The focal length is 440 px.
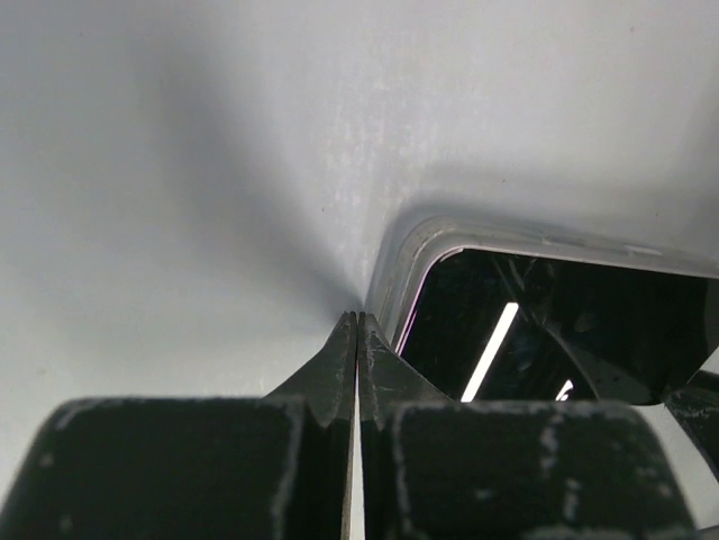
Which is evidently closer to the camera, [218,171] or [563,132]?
[218,171]

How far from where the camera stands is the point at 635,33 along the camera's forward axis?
0.129 meters

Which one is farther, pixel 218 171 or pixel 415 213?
pixel 415 213

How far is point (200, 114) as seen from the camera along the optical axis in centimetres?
10.9

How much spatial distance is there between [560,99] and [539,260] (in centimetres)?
5.1

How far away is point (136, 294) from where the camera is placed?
125 millimetres

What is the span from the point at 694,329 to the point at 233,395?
0.188m

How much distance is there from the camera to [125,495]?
0.029m

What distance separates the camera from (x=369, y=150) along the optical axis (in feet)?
0.407

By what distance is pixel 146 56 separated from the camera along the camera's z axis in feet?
0.330

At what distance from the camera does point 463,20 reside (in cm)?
11.5

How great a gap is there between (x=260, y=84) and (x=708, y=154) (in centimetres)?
15.7

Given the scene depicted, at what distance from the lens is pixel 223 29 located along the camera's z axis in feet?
0.335

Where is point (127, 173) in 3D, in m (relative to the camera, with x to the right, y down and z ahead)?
(-0.060, -0.024, 0.111)

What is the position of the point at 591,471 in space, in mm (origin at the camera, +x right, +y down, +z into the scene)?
(16, 14, 30)

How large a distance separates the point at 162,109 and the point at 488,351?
12.9cm
